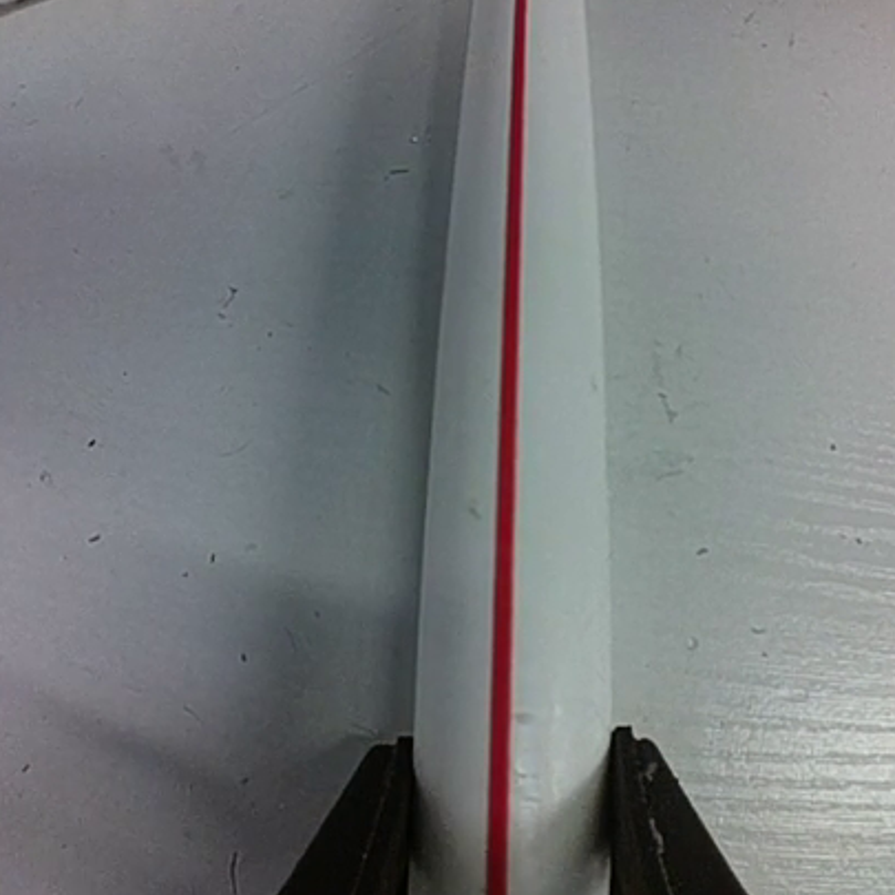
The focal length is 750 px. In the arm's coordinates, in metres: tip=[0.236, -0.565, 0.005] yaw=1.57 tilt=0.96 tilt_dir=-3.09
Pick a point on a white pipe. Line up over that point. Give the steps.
White pipe: pixel (524, 871)
Where the gripper would land: (520, 769)
Offset right in the image ~ 0.001 m
Offset up in the image ~ -0.013 m
Image right, in the arm's axes = (cos(yaw), sin(yaw)) = (cos(1.57), sin(1.57)) = (0.001, 1.000)
Image up, in the arm's axes = (-sin(yaw), cos(yaw)) = (-1.000, 0.001)
Move = offset right * image right + offset up * image up = 0.001 * (0.001, 1.000) + (-0.013) * (-1.000, 0.001) = (0.013, 0.001) m
Target = tip + move = (0.236, -0.565) + (0.013, 0.001) = (0.249, -0.564) m
Distance to move = sqrt(0.013**2 + 0.001**2) = 0.013 m
Lined up to begin with (within 0.02 m)? 0.013 < 0.02, so yes
